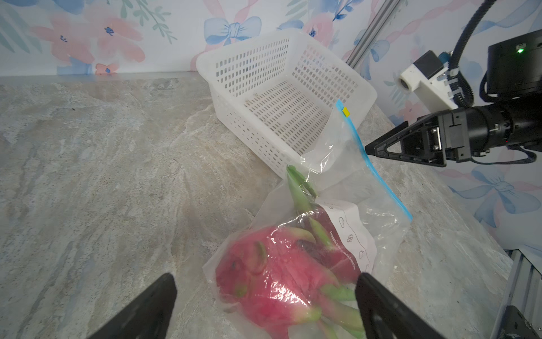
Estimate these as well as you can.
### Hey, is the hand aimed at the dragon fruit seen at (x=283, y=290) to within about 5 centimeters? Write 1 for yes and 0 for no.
0

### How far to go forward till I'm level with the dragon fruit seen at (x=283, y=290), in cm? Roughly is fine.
Around 5 centimeters.

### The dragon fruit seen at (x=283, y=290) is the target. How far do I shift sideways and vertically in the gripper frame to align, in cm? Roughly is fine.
Right by 1 centimeter, down by 8 centimeters.

